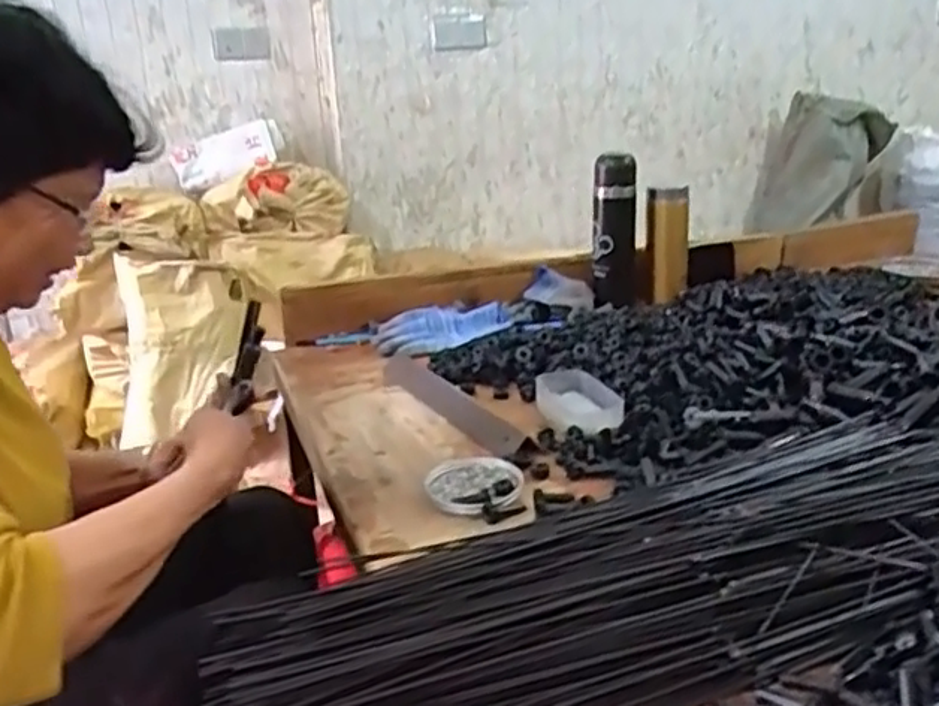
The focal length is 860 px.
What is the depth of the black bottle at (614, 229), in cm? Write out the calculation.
Edge pixels: (614, 152), (612, 305)
Actual size ≈ 23.0 cm
Size in the image = sqrt((614 - 612)^2 + (305 - 152)^2) = 153 px
Distance from the camera = focal length * actual size / size in the image = 860 * 23.0 / 153 = 129.3 cm
